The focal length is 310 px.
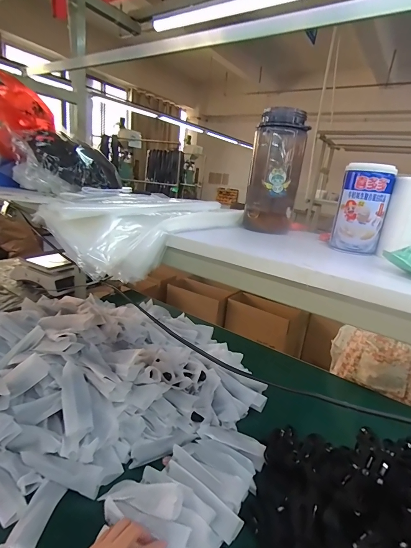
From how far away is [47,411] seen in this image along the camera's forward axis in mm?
631

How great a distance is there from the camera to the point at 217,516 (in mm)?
507

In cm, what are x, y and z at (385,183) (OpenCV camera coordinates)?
(24.3, -12.2, 41.4)

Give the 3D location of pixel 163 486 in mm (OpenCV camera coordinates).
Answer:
(-68, 349, 505)

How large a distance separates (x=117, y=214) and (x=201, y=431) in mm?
502

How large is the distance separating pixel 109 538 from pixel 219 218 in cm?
51.1

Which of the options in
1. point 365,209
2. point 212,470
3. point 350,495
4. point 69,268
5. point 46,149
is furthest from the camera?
point 69,268

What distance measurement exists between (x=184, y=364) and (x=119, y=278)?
464 mm

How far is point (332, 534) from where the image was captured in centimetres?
46.7

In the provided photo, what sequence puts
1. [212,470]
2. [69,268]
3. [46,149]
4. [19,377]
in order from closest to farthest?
[212,470] < [19,377] < [46,149] < [69,268]

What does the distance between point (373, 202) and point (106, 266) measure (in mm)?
378

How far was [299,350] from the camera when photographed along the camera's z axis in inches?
90.82

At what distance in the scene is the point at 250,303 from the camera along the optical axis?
2.379 metres

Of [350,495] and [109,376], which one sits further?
[109,376]

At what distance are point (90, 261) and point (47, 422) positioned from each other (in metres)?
0.403

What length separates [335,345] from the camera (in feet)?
3.476

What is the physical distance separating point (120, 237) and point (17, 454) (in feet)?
1.584

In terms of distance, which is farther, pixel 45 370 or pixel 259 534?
pixel 45 370

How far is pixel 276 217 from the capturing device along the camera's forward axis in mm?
538

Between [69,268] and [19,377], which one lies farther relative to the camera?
[69,268]

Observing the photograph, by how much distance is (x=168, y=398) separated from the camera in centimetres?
70.5

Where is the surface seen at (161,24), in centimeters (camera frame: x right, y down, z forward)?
(-15.0, -84.6, 104.3)

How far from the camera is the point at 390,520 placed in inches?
18.38
